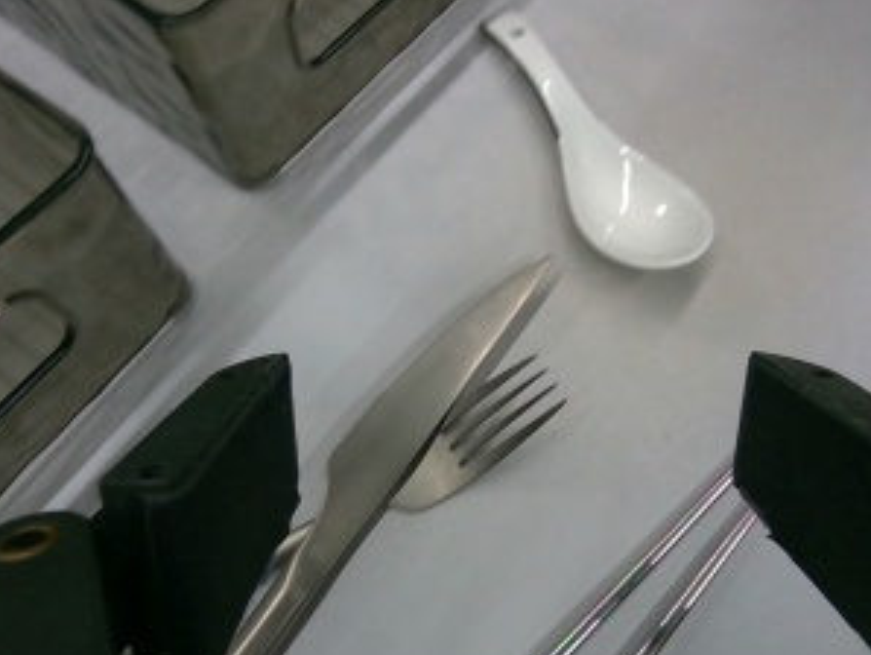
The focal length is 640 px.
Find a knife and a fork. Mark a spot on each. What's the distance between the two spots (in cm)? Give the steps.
Knife: pixel (375, 457), depth ≈ 19.4 cm
Fork: pixel (466, 454), depth ≈ 19.9 cm
Difference across the image ≈ 2.8 cm
Depth difference = 19.9 − 19.4 = 0.5 cm
Total distance = √(difference across the image² + depth difference²) = √(2.8² + 0.5²) = 2.8 cm
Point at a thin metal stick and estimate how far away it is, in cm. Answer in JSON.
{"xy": [629, 577], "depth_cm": 19.0}
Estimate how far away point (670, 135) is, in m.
0.24
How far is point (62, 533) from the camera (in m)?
0.06
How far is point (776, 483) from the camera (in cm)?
8.9
